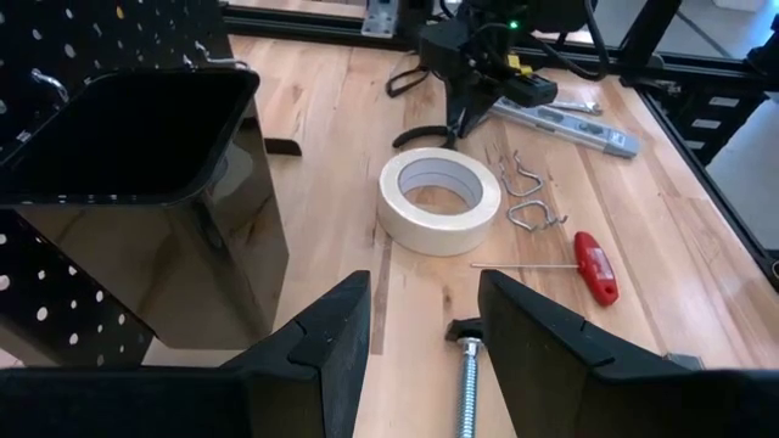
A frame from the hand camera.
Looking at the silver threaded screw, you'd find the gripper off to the left in this shot.
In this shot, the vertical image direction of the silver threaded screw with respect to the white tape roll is down.
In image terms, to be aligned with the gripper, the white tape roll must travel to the left.
